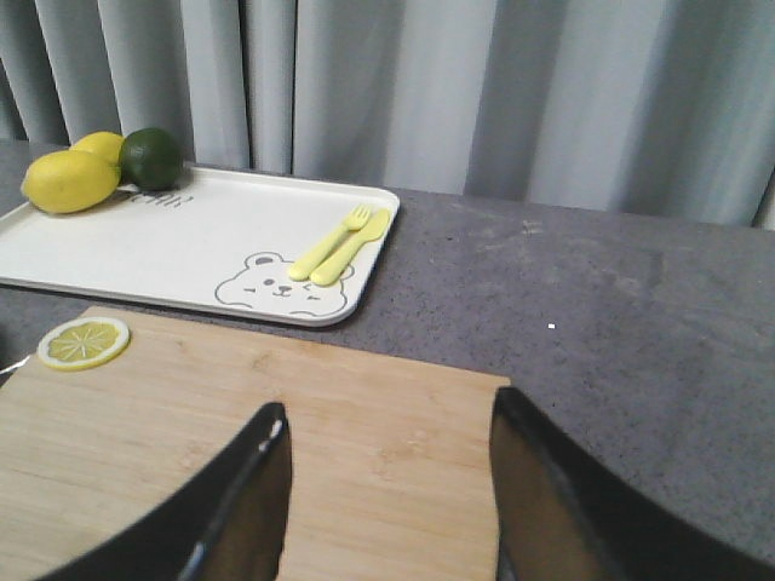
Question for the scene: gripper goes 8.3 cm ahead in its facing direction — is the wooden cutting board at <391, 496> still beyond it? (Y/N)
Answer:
Y.
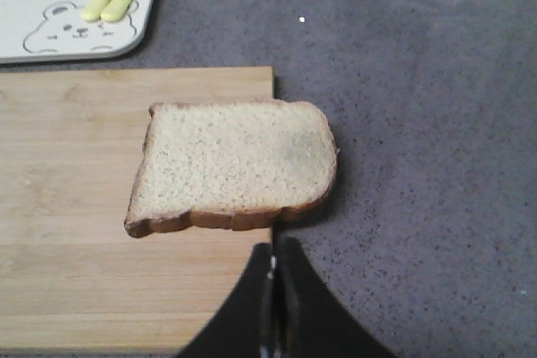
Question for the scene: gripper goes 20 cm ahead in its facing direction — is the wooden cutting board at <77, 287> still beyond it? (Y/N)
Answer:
N.
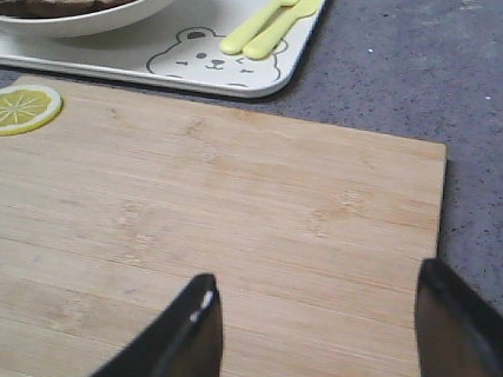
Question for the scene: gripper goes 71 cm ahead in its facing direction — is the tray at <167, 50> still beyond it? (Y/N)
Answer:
N.
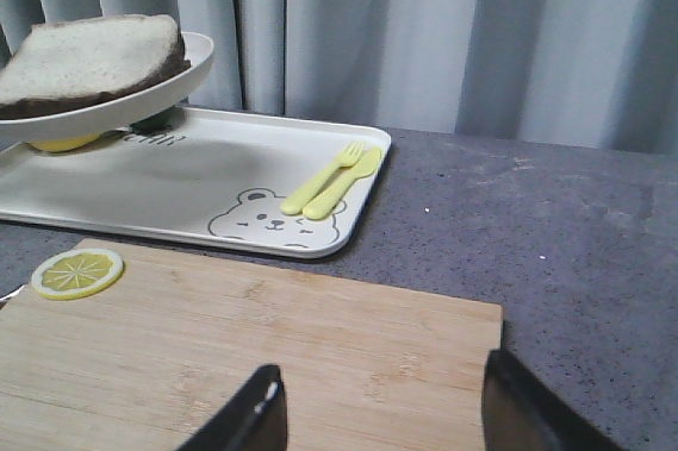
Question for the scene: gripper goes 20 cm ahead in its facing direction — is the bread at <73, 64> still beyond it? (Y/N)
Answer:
Y.
